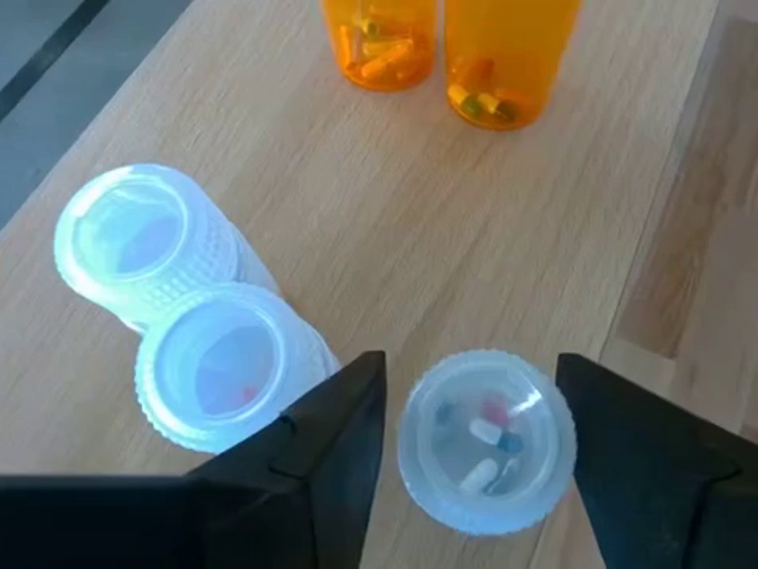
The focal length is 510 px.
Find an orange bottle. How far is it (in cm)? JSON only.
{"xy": [379, 29], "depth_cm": 17.4}
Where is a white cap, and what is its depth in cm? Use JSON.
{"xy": [232, 356], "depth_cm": 9.6}
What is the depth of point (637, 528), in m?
0.07
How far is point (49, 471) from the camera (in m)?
0.14
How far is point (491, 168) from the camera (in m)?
0.18
